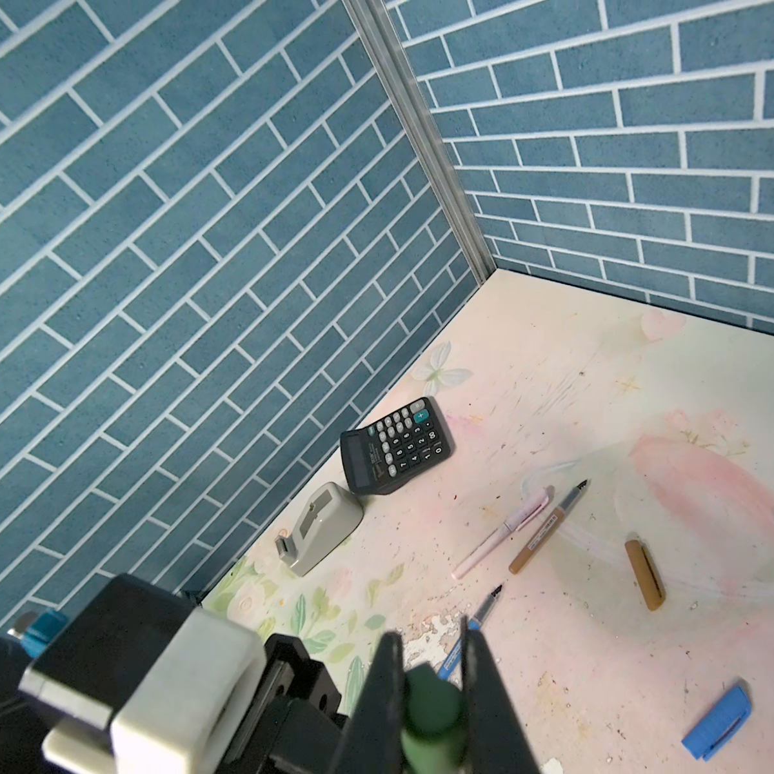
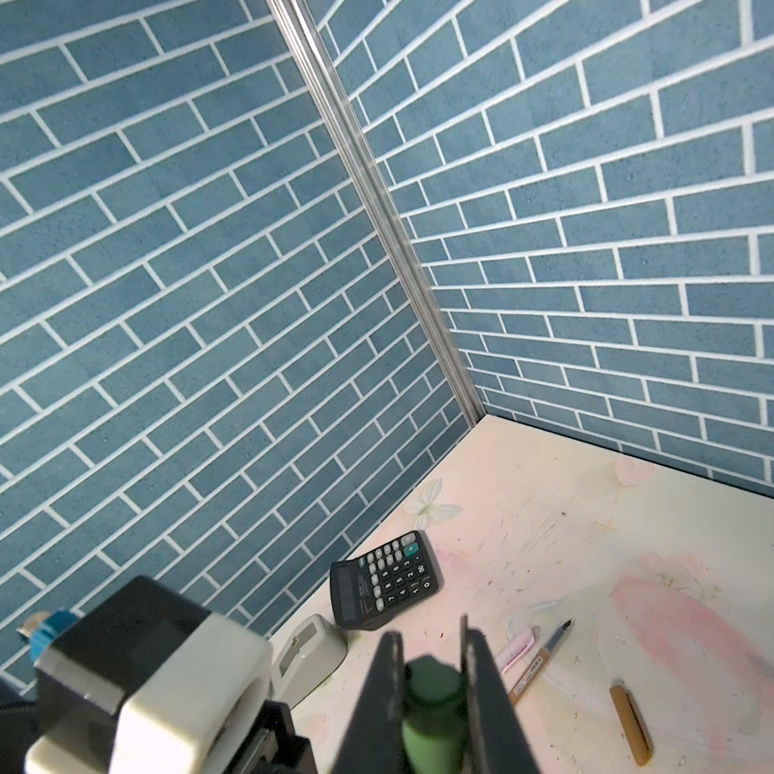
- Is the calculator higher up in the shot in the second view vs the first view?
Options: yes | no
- no
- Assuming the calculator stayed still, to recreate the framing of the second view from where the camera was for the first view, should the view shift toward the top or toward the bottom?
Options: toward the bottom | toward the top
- toward the top
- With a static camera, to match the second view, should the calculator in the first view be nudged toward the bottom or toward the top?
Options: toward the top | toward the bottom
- toward the bottom
